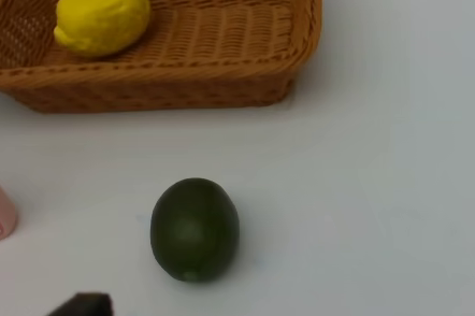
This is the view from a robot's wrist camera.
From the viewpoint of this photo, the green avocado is 41.0 cm away.
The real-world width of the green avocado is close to 5.7 cm.
